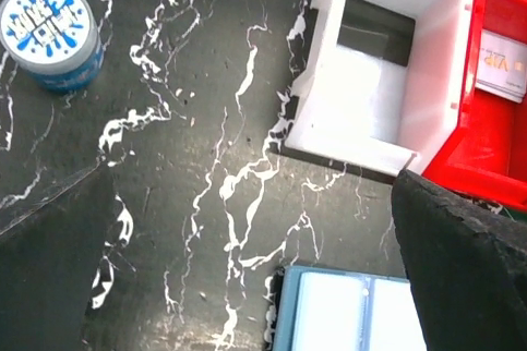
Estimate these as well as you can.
the red bin at <511, 156> sideways distance from gripper - Right 0.253 metres
jaw tips to the white bin at <375, 118> forward along the tool axis - 0.203 metres
TCP to the red bin at <511, 156> along tool axis - 0.188 metres
lateral correction for the white bin at <375, 118> - Right
